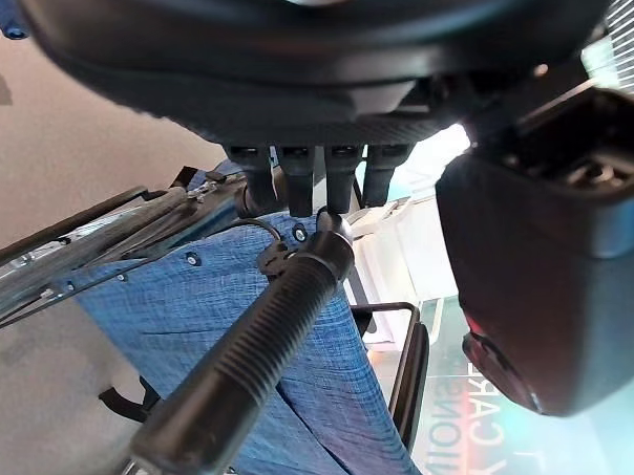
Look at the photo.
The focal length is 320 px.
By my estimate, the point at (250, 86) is 5.4 centimetres from the camera.
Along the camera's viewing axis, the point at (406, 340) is 72.3 centimetres out.
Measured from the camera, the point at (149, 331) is 42.0 centimetres away.
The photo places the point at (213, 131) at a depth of 7.4 centimetres.
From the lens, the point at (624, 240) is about 4.4 centimetres away.
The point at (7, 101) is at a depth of 68.7 centimetres.
